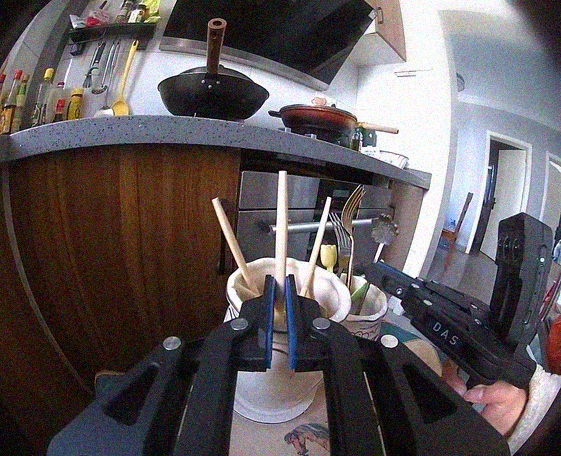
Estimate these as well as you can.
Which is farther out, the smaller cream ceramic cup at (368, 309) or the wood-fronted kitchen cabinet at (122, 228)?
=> wood-fronted kitchen cabinet
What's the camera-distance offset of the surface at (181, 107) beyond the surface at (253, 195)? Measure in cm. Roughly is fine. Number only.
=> 7
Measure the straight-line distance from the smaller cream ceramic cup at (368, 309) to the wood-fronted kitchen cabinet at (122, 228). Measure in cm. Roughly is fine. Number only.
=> 38
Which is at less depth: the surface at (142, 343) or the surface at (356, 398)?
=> surface at (356, 398)
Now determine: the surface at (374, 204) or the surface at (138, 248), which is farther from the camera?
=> surface at (374, 204)
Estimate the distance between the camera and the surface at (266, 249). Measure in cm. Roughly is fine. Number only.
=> 48
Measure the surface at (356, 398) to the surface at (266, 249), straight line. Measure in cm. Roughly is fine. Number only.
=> 44
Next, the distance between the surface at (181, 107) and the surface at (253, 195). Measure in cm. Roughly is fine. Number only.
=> 36
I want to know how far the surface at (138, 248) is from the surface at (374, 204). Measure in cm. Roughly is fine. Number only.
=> 68
